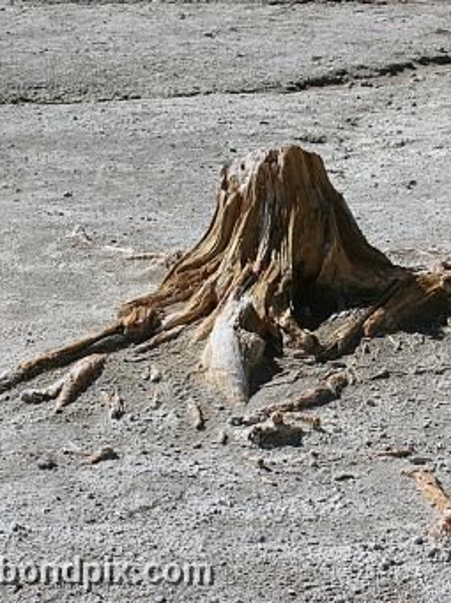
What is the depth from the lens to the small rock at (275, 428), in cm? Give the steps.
Edges: (246, 437), (304, 432)
Real size across the view ≈ 26.1 cm
Size in the image = √((304 − 246)² + (437 − 432)²) = 58 px
Focal length ≈ 1570 px
Depth = focal length × real size ÷ size in the image = 1570 × 26.1 ÷ 58 = 706.5 cm
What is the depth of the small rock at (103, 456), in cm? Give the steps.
Edges: (85, 460), (117, 453)
Real size across the view ≈ 14.5 cm
Size in the image = √((117 − 85)² + (460 − 453)²) = 33 px
Depth = focal length × real size ÷ size in the image = 1570 × 14.5 ÷ 33 = 689.8 cm
